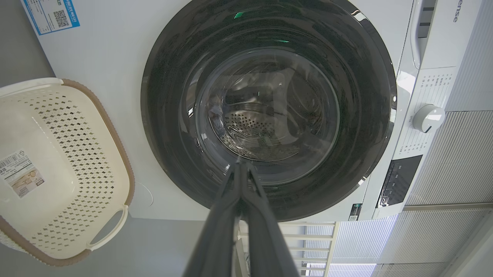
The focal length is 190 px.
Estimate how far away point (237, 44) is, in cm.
30.3
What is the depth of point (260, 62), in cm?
33.8
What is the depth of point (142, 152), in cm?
43.7
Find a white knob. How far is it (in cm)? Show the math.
Position in the image: (428, 118)
Edge pixels: (422, 131), (434, 106)
Size in the image = √((434 − 422)² + (131 − 106)²) = 28 px
Physical size ≈ 4.8 cm
Distance = focal length × physical size / size in the image = 190 × 4.8 / 28 = 32.6 cm
